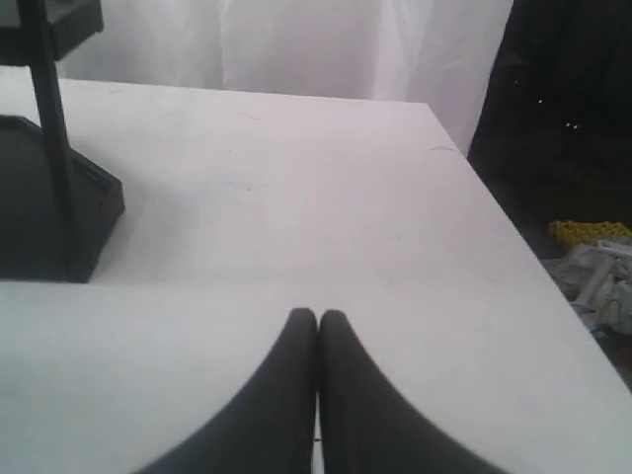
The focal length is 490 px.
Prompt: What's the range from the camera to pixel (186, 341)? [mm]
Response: Estimated at 326 millimeters.

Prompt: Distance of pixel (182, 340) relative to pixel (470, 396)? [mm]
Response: 191 millimeters

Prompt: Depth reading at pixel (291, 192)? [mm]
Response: Depth: 497 millimeters.

